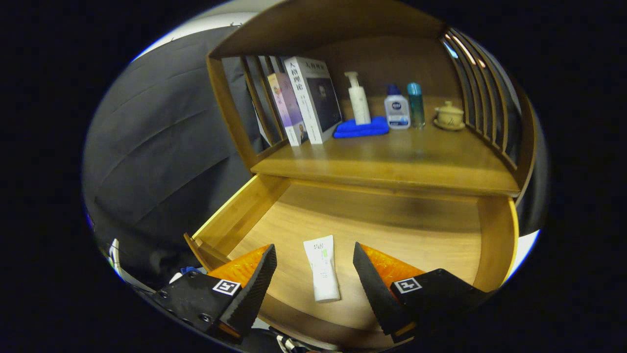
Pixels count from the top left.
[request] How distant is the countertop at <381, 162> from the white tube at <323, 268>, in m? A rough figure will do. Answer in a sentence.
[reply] A straight line from the white tube at <323, 268> to the countertop at <381, 162> would be 0.21 m long.
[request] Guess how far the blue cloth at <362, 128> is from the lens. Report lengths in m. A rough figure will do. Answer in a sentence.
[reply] From the lens, the blue cloth at <362, 128> is about 0.36 m away.
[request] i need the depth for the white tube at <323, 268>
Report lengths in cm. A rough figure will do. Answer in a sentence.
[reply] In camera coordinates, the white tube at <323, 268> has a depth of 22 cm.
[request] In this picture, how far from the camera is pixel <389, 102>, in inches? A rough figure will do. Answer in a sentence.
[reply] The z-distance from the camera to pixel <389, 102> is 12 in.
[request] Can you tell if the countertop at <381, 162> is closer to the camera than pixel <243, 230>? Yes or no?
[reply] Yes.
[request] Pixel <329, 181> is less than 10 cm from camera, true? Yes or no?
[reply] No.
